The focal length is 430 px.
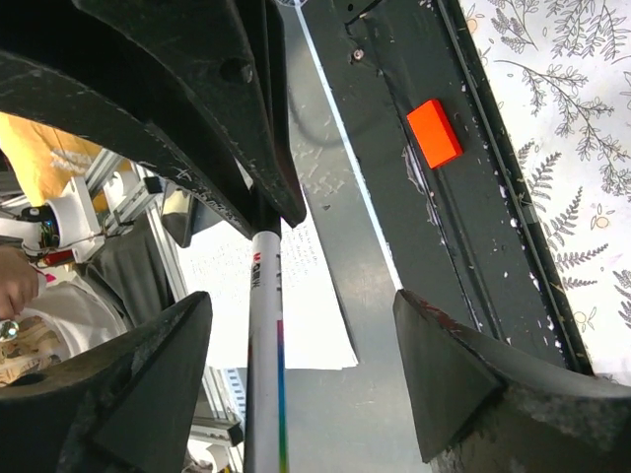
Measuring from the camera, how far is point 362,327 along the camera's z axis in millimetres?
463

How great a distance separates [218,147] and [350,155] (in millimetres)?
292

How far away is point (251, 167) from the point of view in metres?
0.135

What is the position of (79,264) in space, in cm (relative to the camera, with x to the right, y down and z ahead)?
(-59.9, 7.1, 105.9)

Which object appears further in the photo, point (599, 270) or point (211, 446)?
point (211, 446)

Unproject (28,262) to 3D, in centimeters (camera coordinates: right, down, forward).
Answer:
(-58.9, 5.3, 85.0)

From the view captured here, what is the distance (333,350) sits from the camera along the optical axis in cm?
49.8

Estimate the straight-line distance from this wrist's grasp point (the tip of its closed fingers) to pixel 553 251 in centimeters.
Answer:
25.3

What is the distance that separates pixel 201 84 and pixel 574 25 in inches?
11.42

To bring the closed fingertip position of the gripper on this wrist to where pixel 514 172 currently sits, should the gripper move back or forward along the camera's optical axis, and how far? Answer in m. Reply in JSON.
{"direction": "forward", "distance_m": 0.181}

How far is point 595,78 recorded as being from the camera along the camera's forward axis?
0.936ft

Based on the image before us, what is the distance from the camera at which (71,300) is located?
1.009 meters

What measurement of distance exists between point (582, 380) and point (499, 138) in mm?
294

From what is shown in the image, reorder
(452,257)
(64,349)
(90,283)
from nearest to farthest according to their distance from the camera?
(452,257) → (64,349) → (90,283)

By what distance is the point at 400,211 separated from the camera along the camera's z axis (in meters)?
0.401

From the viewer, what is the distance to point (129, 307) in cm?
98.7

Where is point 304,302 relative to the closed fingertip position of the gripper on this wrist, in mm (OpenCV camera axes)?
(-9, 59, 367)

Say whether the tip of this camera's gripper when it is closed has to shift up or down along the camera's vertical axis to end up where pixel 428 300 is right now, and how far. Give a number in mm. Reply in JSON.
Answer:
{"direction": "down", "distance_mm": 39}

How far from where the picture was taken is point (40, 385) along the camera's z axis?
6.3 centimetres

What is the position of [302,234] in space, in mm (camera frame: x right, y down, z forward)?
(-16, -3, 494)

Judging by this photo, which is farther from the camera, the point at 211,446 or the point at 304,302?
the point at 211,446

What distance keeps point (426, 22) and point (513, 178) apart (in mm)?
146

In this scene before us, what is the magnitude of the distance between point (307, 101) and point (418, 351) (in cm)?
37.8

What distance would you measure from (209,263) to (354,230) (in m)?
0.287

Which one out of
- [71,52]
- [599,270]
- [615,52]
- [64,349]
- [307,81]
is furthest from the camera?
[64,349]

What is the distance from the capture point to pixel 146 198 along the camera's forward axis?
0.699 m
